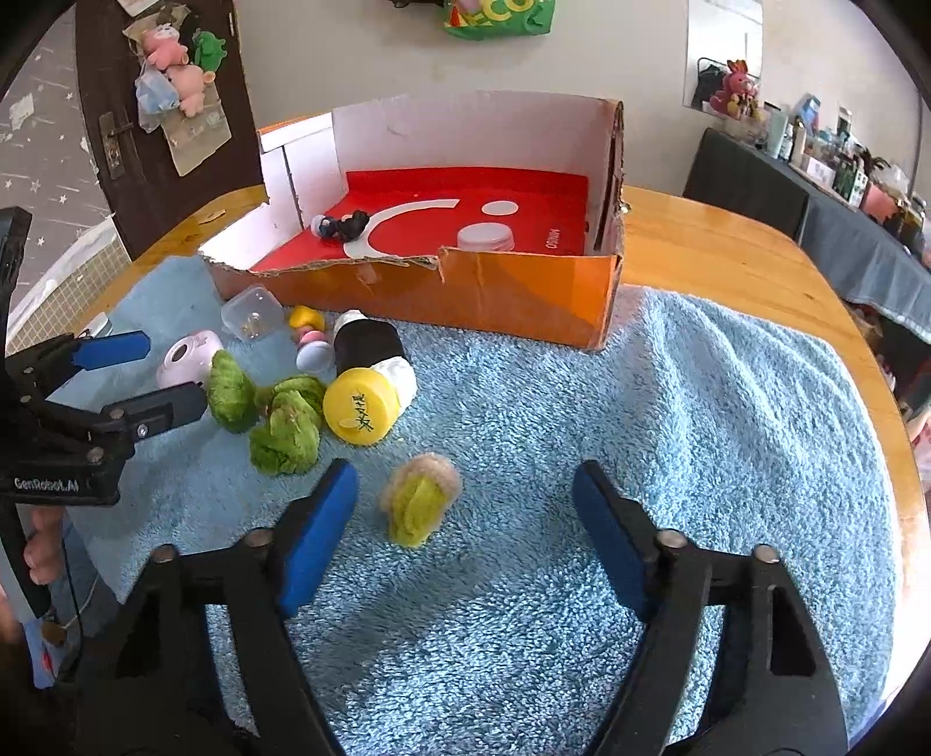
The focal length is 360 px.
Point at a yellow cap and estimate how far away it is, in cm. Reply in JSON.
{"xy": [360, 402], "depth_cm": 13.3}
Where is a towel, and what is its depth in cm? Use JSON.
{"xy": [489, 639], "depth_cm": 8.9}
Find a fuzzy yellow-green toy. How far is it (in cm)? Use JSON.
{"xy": [422, 489], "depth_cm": 11.4}
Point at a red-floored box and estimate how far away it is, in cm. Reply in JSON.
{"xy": [493, 198], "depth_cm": 31.4}
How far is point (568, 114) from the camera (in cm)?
24.3
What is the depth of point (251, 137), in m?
1.181
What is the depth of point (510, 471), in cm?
13.4
